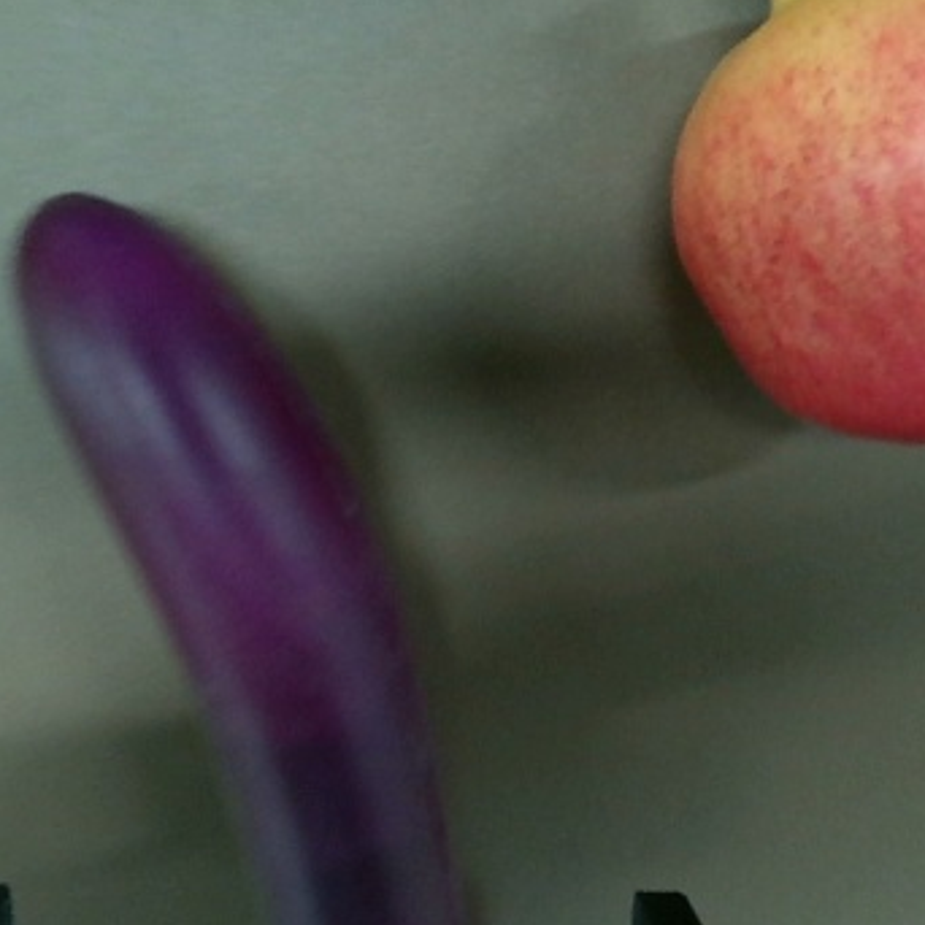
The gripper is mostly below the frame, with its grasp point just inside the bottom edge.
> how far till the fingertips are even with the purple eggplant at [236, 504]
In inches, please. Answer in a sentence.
To be level with the purple eggplant at [236, 504], the gripper must still advance 0.5 inches.
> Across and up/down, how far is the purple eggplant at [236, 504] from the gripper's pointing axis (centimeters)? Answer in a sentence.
Aligning the claw with the purple eggplant at [236, 504] in the gripper's frame takes 1.5 centimeters left and 6.3 centimeters up.
